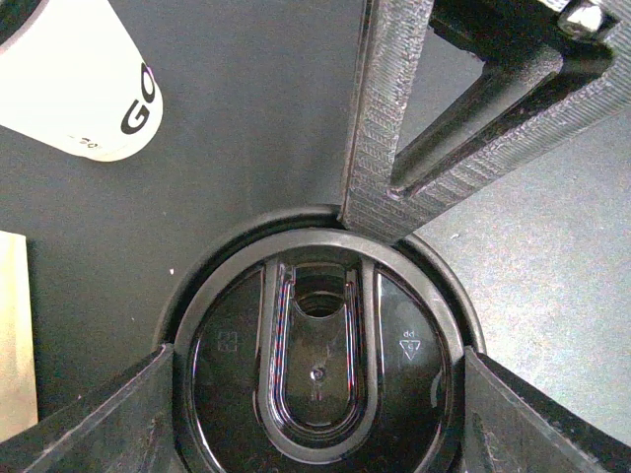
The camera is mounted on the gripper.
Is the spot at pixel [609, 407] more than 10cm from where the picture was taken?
yes

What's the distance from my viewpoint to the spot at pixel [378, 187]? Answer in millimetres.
Around 93mm.

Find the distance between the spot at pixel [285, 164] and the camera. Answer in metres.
Close to 0.210m.

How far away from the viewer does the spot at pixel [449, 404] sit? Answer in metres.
Approximately 0.088m.

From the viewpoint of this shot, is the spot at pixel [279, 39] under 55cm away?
yes

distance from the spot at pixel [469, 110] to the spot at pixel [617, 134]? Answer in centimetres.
Around 14.4cm.

